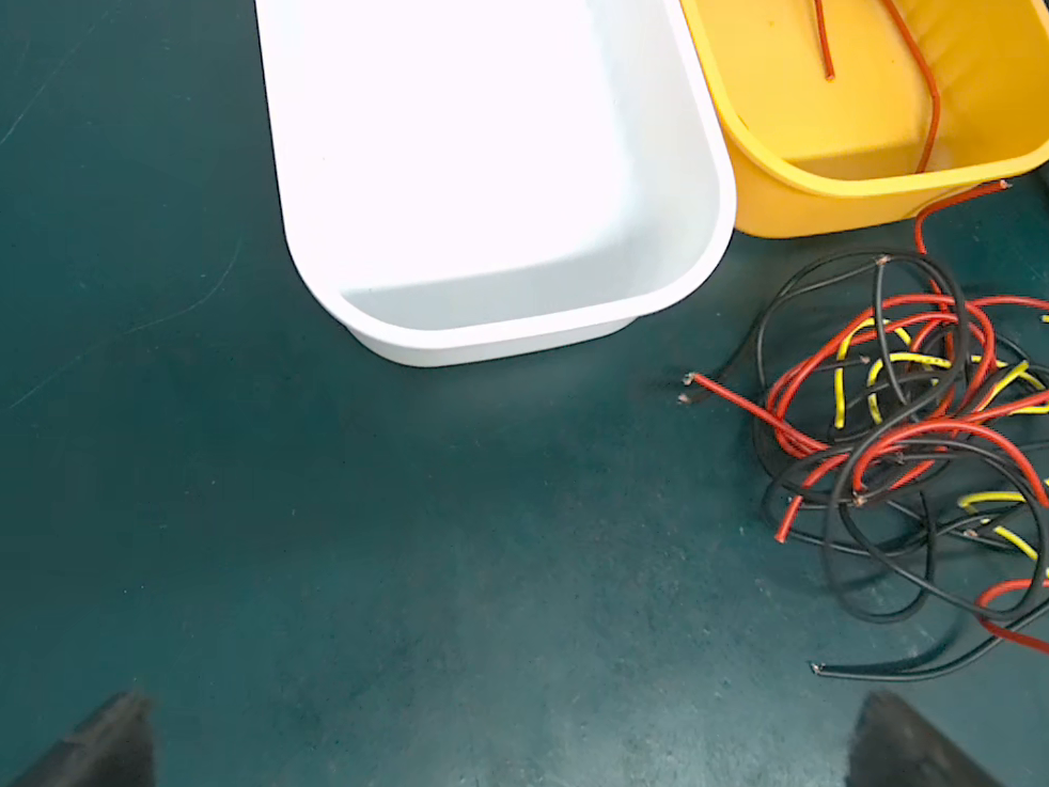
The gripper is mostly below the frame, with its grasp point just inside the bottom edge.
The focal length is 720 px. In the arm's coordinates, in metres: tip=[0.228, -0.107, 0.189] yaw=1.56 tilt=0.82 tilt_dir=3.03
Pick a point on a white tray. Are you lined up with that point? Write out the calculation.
White tray: at (499, 140)
Where the gripper would land if lowered straight down: (435, 664)
Error right in the image ≈ 0.024 m
Error up in the image ≈ 0.211 m
Image right, in the arm's axes = (cos(yaw), sin(yaw)) = (cos(1.56), sin(1.56)) = (0.011, 1.000)
Image up, in the arm's axes = (-sin(yaw), cos(yaw)) = (-1.000, 0.011)
Move = error right × image right + error up × image up = 0.024 × (0.011, 1.000) + 0.211 × (-1.000, 0.011) = (-0.211, 0.026) m
Goal = tip + move = (0.228, -0.107) + (-0.211, 0.026) = (0.017, -0.081) m
Distance to move = √((-0.211)² + 0.026²) = 0.213 m
Lined up (within 0.02 m)? 0.213 ≥ 0.02, so no
